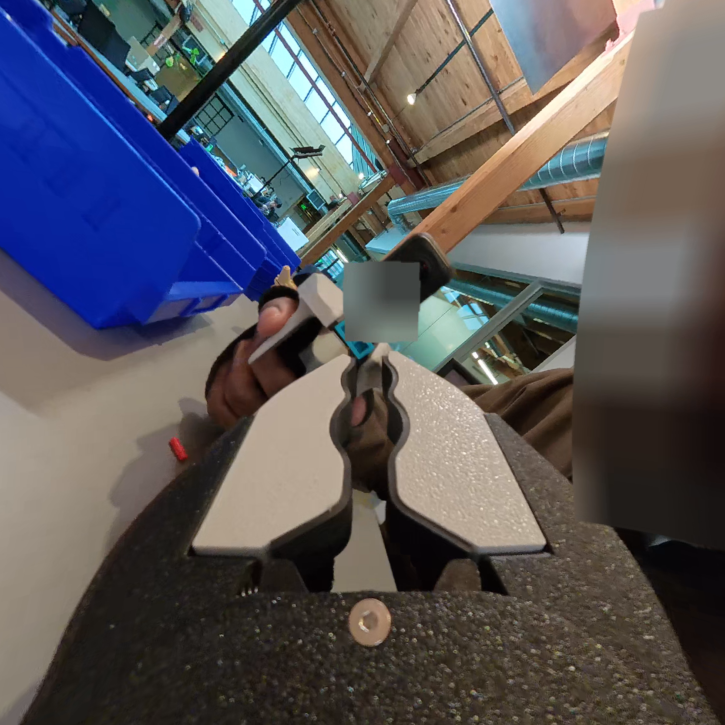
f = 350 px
[INFO] distance from camera to point (18, 313): 20cm
[INFO] range point (448, 173) to point (18, 313): 576cm
[INFO] more remote of point (595, 30) and point (464, 67): Point (464, 67)
[INFO] deeper of point (219, 382) and point (448, 173): Point (448, 173)
[INFO] point (526, 119) observed depth: 332cm
[INFO] point (595, 30) distance from point (435, 73): 265cm
[INFO] point (435, 73) camera distance: 399cm
[INFO] true distance point (219, 382) to point (464, 67): 471cm
